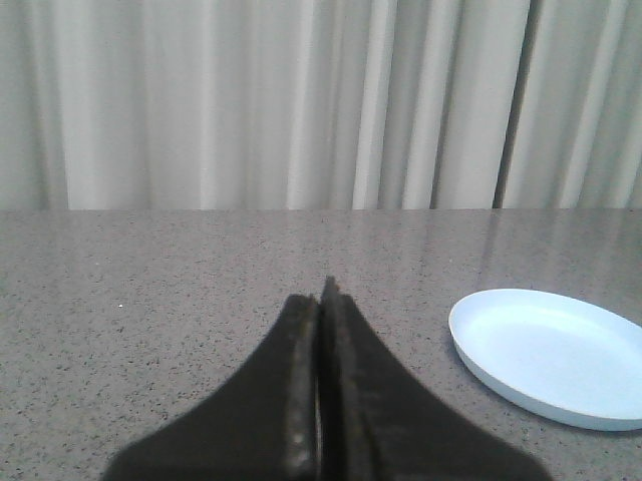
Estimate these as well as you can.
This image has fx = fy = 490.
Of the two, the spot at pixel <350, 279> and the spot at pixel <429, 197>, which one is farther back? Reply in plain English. As for the spot at pixel <350, 279> and the spot at pixel <429, 197>, the farther away is the spot at pixel <429, 197>.
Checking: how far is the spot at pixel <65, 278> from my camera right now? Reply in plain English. The image puts the spot at pixel <65, 278> at a depth of 20.5 inches.
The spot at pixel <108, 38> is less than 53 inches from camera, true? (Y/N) Y.
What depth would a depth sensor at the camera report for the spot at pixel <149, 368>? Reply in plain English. The estimated depth of the spot at pixel <149, 368> from the camera is 15.3 inches.
